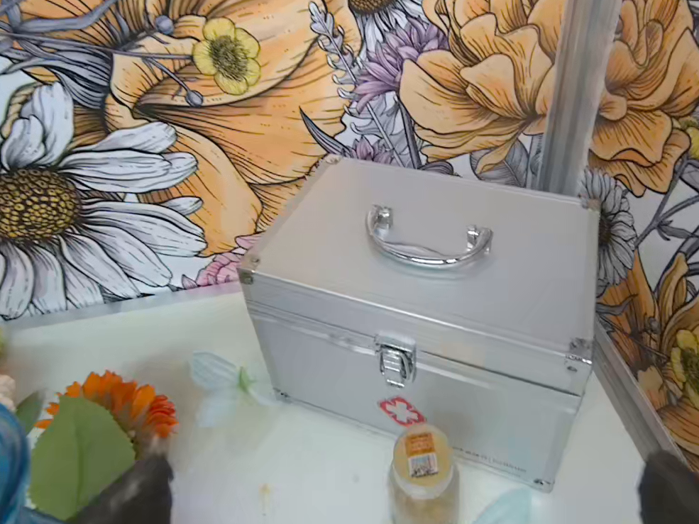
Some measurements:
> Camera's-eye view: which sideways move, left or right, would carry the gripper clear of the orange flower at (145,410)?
right
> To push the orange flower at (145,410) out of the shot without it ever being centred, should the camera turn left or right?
right
